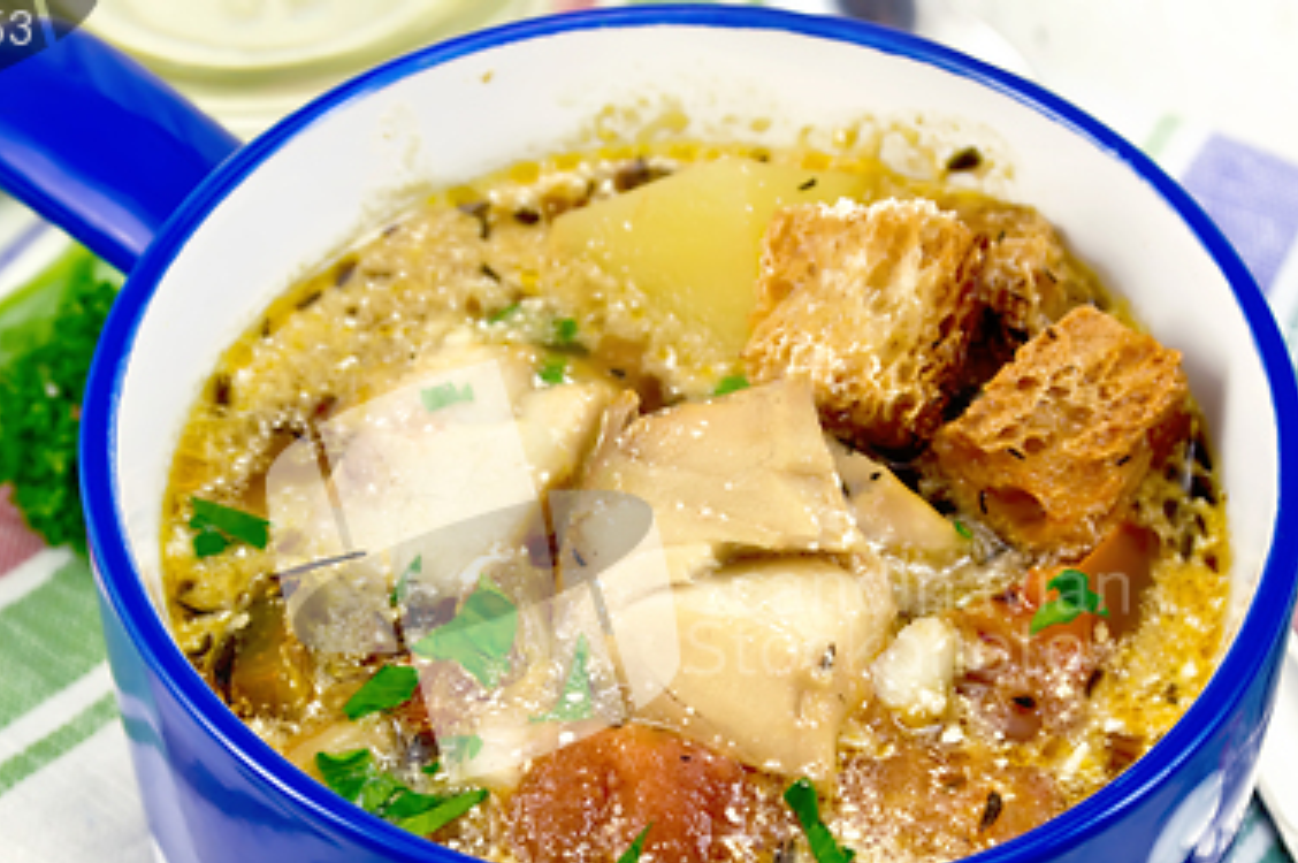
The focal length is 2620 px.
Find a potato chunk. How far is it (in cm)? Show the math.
Pixel: (695, 239)
Endpoints: (554, 257), (861, 191)
Span in pixels = √((861 − 554)² + (257 − 191)²) = 314 px
True span ≈ 3.7 cm
Distance = focal length × true span ÷ span in pixels = 2620 × 3.7 ÷ 314 = 30.9 cm
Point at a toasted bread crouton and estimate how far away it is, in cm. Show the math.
Pixel: (1064, 433)
Endpoints: (971, 512), (1168, 350)
Span in pixels = √((1168 − 971)² + (512 − 350)²) = 255 px
True span ≈ 2.7 cm
Distance = focal length × true span ÷ span in pixels = 2620 × 2.7 ÷ 255 = 27.7 cm
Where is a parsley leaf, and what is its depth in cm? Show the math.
Pixel: (50, 405)
Endpoints: (32, 529), (70, 253)
Span in pixels = √((70 − 32)² + (529 − 253)²) = 279 px
True span ≈ 3.6 cm
Distance = focal length × true span ÷ span in pixels = 2620 × 3.6 ÷ 279 = 33.8 cm
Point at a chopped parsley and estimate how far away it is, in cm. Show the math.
Pixel: (391, 792)
Endpoints: (315, 764), (457, 816)
Span in pixels = √((457 − 315)² + (816 − 764)²) = 151 px
True span ≈ 1.5 cm
Distance = focal length × true span ÷ span in pixels = 2620 × 1.5 ÷ 151 = 26.0 cm
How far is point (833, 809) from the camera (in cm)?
26.3
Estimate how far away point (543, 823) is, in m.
0.257
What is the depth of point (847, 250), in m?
0.289
